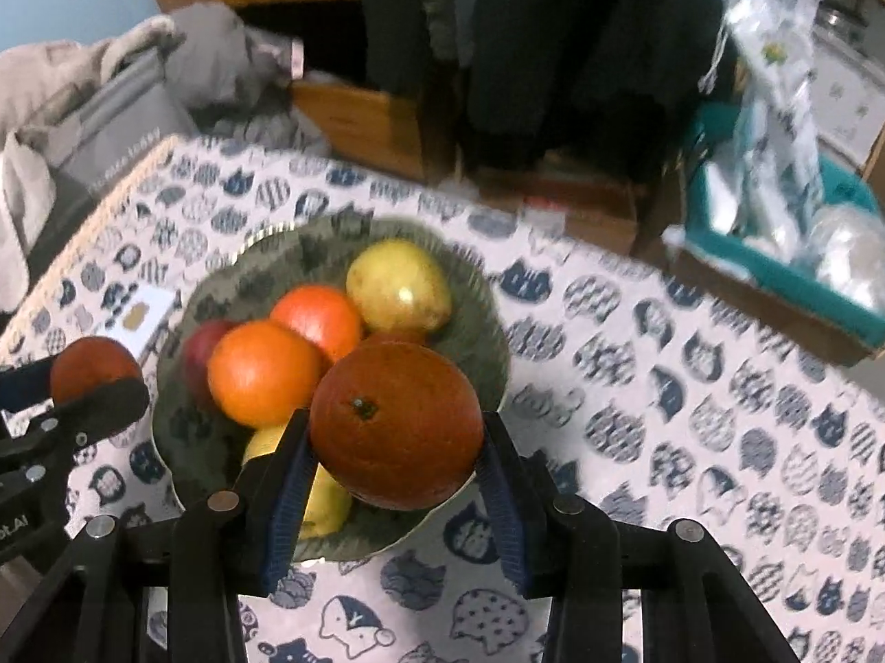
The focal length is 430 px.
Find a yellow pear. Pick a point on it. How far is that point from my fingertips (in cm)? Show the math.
Where the fingertips would meet: pixel (398, 434), depth ≈ 12.9 cm
Yellow pear: pixel (395, 283), depth ≈ 25.0 cm
Ahead = object depth - fingertip depth = 25.0 - 12.9 = 12.1 cm
Right of the fingertips ≈ 0.0 cm
Down from the fingertips ≈ -5.6 cm
Straight-line distance = √(ahead² + right² + down²) = √(12.1² + 0.0² + (-5.6)²) = 13.3 cm
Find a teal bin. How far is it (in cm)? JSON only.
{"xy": [715, 122], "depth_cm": 39.1}
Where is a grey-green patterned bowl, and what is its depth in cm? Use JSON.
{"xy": [200, 447], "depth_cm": 28.0}
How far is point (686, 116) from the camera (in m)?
0.40
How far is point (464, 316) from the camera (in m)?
0.26
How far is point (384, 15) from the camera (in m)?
0.47
